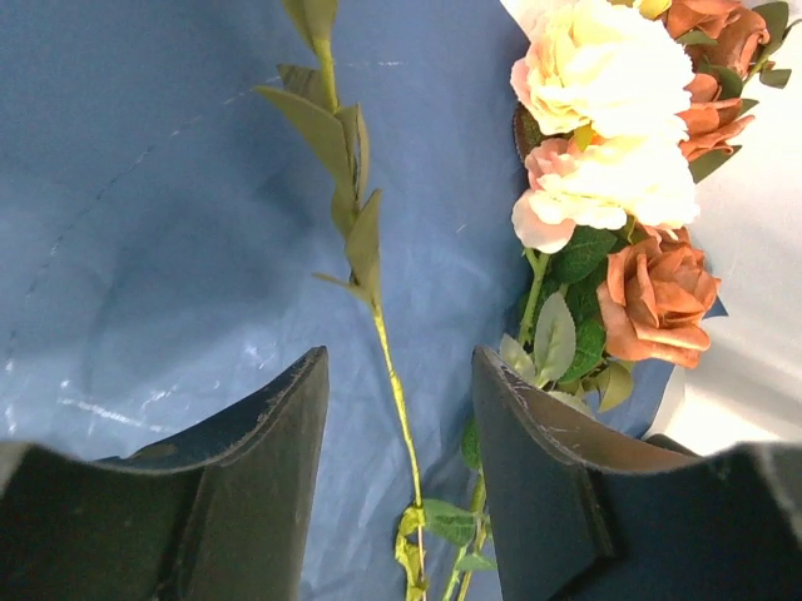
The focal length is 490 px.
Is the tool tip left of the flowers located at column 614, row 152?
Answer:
Yes.
